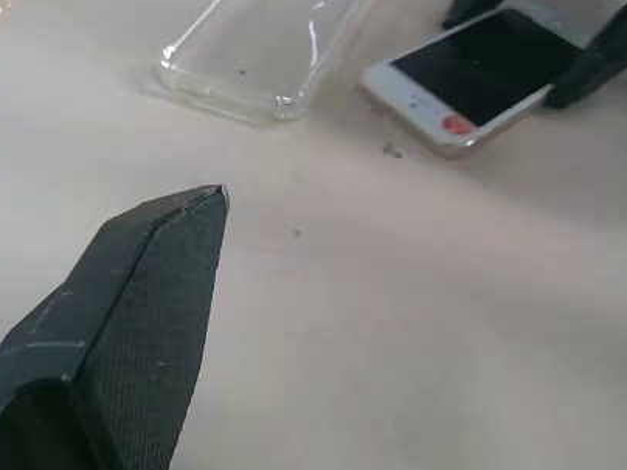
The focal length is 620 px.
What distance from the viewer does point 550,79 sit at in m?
0.249

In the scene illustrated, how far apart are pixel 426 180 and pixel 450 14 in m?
0.107

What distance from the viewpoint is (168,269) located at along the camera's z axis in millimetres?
80

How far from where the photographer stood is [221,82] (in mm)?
243

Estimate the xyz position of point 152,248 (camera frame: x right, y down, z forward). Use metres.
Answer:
(-0.019, 0.002, 0.075)

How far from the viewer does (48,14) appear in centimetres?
26.3

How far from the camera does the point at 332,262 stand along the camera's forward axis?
19.1 centimetres

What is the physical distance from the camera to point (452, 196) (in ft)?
0.699

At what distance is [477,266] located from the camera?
193 mm

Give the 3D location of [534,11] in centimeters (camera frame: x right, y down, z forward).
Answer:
(11.0, -11.2, 28.6)

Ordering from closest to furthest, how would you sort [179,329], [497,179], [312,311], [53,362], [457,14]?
[53,362] → [179,329] → [312,311] → [497,179] → [457,14]

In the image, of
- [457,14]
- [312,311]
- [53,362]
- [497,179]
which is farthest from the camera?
[457,14]

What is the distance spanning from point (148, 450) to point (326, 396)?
92mm

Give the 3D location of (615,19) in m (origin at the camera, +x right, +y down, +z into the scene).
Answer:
(0.126, -0.090, 0.236)

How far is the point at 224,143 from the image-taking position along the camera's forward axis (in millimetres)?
222

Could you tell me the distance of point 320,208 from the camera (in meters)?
0.206

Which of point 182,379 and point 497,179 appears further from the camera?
point 497,179

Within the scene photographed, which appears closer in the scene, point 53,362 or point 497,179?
point 53,362

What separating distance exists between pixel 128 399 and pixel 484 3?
26.6 centimetres

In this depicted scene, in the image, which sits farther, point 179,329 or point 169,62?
point 169,62

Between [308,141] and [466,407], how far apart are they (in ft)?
0.366

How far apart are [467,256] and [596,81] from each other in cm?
10.6
